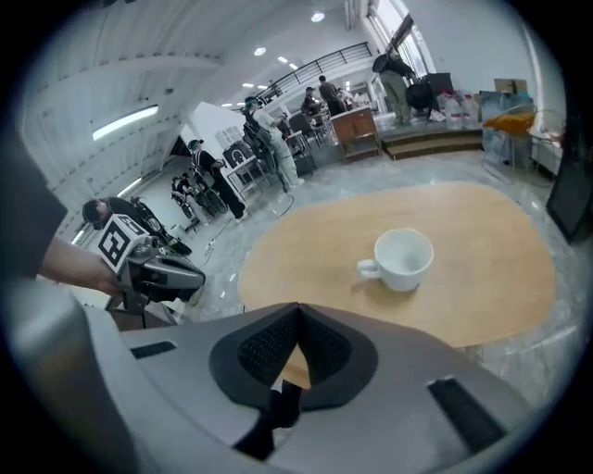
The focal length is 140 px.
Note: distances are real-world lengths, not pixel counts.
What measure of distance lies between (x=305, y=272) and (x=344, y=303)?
0.141m

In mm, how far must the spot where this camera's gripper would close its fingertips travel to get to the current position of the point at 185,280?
180

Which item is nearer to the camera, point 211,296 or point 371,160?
point 211,296

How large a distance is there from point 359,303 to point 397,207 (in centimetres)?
32.5

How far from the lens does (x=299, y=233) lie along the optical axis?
52.8cm

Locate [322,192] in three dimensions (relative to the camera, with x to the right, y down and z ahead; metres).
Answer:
(0.359, -0.505, 1.769)

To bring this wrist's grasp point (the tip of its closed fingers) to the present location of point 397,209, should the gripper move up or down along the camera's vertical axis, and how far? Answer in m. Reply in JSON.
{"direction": "up", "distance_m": 0.119}

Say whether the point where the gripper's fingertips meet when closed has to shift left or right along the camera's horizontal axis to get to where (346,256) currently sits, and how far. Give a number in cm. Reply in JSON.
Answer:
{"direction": "right", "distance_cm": 14.4}

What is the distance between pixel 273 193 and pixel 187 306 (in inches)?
92.62

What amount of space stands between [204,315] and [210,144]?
153.63 inches

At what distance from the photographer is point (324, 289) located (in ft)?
1.041

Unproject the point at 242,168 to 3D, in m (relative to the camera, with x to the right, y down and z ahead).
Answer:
(-1.228, -1.414, 2.922)

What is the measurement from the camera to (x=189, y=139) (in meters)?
2.917

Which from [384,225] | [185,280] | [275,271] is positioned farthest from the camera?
[275,271]

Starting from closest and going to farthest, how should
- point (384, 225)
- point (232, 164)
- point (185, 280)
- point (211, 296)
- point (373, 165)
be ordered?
point (185, 280) < point (384, 225) < point (211, 296) < point (373, 165) < point (232, 164)

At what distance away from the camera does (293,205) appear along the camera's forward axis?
1904 millimetres

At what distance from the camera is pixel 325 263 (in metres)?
0.373

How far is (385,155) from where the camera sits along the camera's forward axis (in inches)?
69.02

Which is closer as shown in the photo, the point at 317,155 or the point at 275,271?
the point at 275,271

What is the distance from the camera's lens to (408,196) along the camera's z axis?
39.3cm

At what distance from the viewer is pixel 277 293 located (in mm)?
370

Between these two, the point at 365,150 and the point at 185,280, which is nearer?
the point at 185,280

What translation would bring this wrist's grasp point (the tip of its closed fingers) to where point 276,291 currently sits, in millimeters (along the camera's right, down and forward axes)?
(-48, 123, 272)

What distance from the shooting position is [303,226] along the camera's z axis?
55.0cm

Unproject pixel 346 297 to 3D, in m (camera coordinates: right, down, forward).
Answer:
(0.111, 0.149, 0.278)

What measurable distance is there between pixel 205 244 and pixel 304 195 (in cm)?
217.6

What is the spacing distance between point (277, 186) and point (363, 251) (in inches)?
113.21
